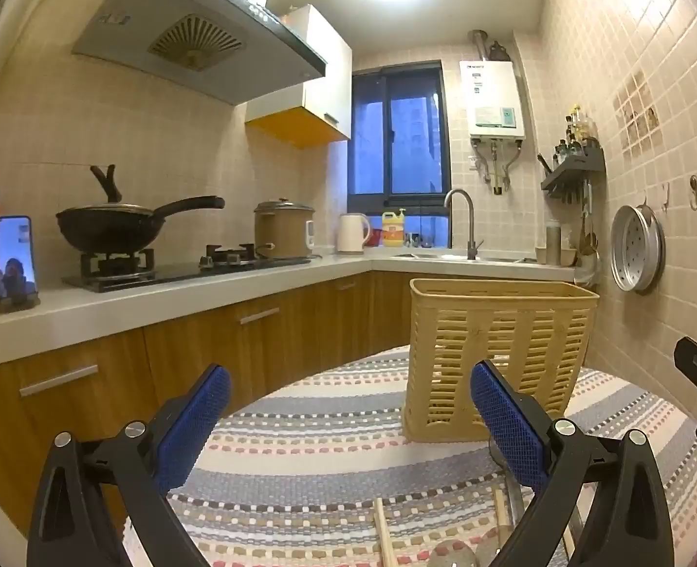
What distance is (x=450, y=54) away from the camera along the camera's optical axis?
1524 millimetres

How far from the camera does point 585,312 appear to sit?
213mm

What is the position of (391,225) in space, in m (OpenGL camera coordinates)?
(0.273, 0.373, -1.887)

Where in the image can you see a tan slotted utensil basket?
[498,358]

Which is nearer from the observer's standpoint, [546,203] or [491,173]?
[546,203]

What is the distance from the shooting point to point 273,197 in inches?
62.08

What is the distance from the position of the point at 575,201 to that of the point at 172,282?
167.4cm

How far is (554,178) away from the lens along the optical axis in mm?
1046

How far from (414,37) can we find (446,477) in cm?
232.6

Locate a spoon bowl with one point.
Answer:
(451, 566)

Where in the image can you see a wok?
(108, 225)

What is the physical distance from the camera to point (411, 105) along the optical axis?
1.772 metres

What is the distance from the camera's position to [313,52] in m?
0.885

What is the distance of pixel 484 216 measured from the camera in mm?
1631

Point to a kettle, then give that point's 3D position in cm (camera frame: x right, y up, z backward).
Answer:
(352,233), at (2.4, 29.1, -171.9)

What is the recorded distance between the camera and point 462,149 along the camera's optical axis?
1.625 meters

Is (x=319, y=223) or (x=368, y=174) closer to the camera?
(x=319, y=223)

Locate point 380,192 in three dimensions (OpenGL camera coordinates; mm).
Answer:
(214, 610, -1947)

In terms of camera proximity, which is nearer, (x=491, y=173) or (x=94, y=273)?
(x=94, y=273)

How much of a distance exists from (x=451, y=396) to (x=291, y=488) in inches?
6.29

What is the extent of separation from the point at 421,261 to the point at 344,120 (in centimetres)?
94.6

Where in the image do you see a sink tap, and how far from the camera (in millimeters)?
(472, 232), 1519 millimeters

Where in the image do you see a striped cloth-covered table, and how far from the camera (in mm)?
[302,447], 253 mm
